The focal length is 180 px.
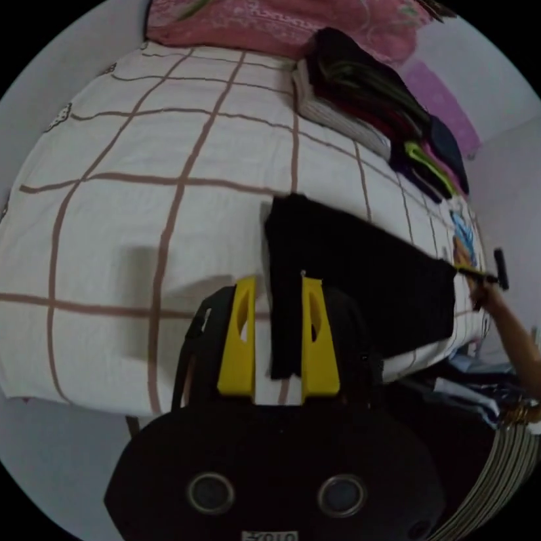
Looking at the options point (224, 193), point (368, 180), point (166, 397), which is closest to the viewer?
point (166, 397)

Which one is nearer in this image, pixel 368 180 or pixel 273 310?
pixel 273 310

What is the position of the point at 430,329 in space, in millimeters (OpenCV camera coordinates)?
(487, 170, 410)

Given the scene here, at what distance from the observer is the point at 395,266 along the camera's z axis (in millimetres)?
397

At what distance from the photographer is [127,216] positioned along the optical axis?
0.240 m

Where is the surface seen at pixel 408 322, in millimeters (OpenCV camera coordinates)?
(356, 127, 379)

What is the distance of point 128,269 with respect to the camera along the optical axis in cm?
23.1

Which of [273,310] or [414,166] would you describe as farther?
[414,166]

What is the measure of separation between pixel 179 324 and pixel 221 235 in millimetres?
153

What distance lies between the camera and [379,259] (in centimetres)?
37.8

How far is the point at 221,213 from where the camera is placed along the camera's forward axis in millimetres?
295

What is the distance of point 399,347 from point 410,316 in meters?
0.090

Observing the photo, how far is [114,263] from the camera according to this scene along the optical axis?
0.735 feet

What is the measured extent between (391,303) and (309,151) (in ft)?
1.358

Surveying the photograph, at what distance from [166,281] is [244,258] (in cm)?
12.7

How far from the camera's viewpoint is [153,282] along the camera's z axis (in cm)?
24.1

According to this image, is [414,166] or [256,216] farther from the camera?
[414,166]

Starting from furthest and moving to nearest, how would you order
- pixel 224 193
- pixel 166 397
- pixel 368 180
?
1. pixel 368 180
2. pixel 224 193
3. pixel 166 397

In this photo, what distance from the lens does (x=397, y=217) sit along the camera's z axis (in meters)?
0.474

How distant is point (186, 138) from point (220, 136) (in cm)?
7.0

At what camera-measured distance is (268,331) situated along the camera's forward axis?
0.276 metres

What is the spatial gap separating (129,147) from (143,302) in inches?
12.13

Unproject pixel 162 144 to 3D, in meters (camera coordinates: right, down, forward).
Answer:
(-0.212, -0.253, 0.278)
